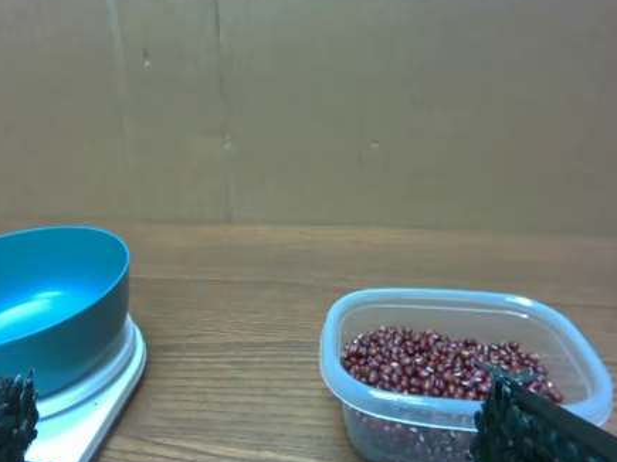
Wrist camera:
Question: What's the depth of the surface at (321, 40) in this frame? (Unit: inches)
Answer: roughly 21.7 inches

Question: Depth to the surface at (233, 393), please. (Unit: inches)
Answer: roughly 13.9 inches

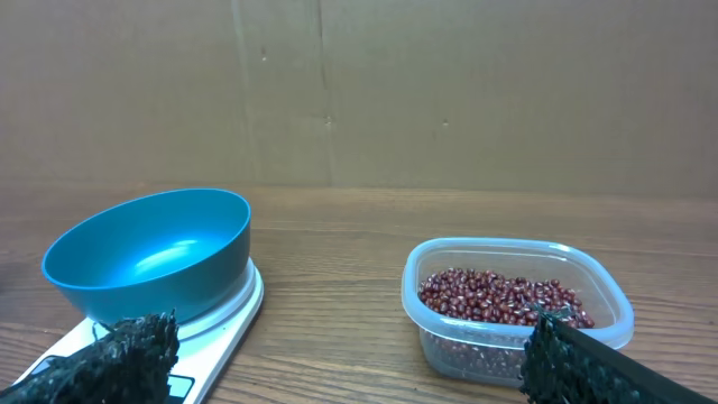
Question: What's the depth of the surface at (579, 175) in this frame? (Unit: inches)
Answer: roughly 22.6 inches

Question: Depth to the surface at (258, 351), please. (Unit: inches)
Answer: roughly 12.8 inches

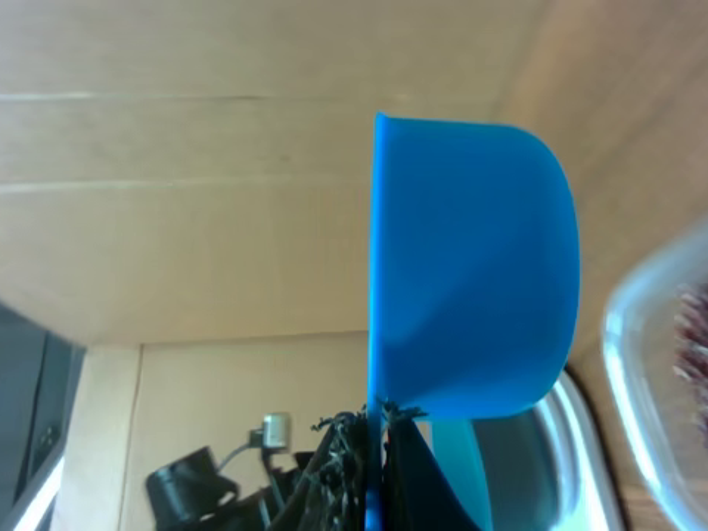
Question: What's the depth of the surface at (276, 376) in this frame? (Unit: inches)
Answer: roughly 48.8 inches

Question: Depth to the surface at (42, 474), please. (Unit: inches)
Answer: roughly 109.6 inches

